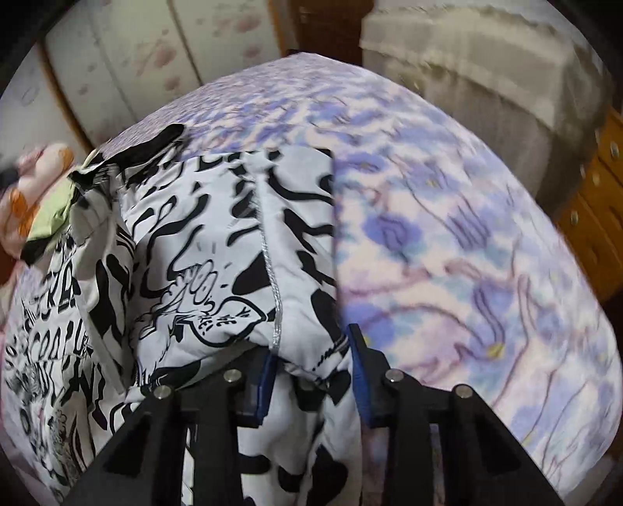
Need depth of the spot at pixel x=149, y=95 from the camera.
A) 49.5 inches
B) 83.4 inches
A

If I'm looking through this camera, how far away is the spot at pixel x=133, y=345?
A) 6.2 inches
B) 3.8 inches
A

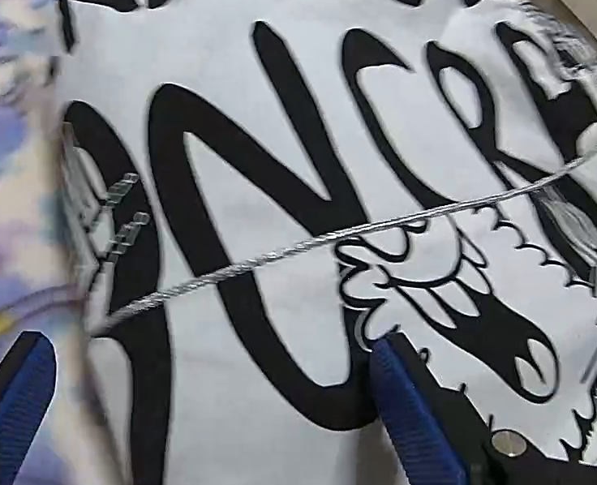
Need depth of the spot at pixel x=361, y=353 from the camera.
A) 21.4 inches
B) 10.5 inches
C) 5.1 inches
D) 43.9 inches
C

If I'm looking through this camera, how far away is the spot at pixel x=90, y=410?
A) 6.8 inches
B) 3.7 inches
A

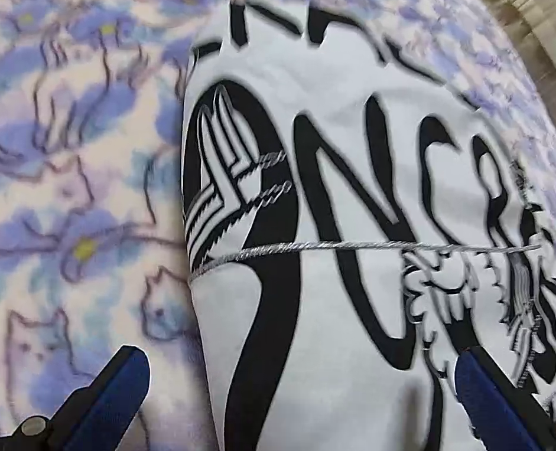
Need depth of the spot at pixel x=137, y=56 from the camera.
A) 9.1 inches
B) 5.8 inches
A

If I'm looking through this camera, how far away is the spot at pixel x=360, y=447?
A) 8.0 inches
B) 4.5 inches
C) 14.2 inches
B

